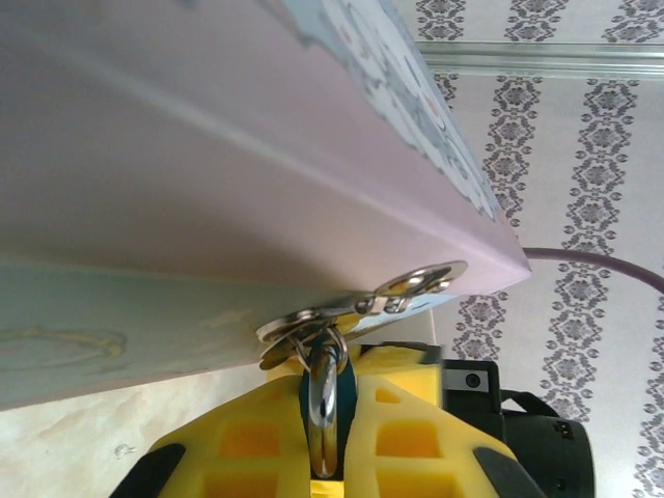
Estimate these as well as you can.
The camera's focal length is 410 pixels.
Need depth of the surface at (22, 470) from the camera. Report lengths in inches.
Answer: Around 6 in
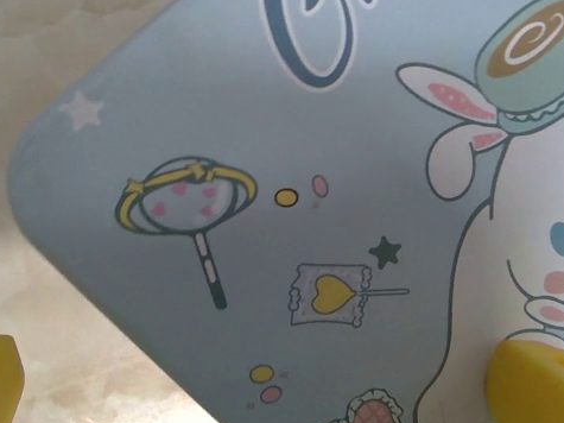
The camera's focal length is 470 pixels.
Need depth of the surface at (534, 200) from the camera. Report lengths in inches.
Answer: Around 4 in
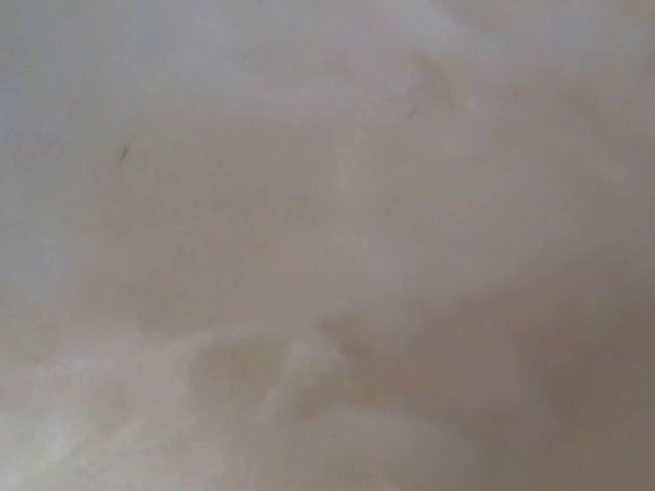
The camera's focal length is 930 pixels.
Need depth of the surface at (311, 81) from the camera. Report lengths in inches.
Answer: Around 4 in
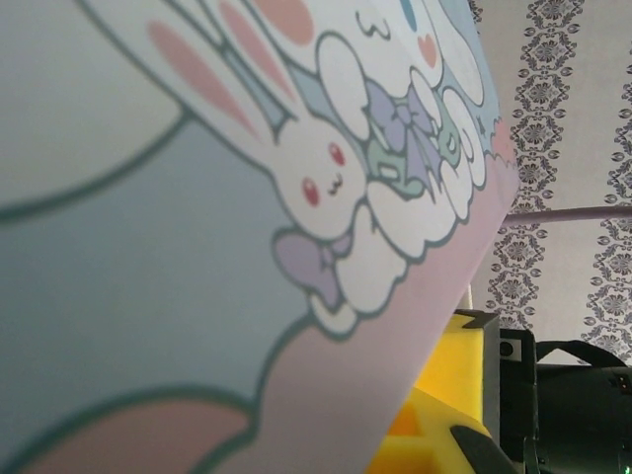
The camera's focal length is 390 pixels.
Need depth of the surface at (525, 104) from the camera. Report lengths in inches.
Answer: Around 23 in
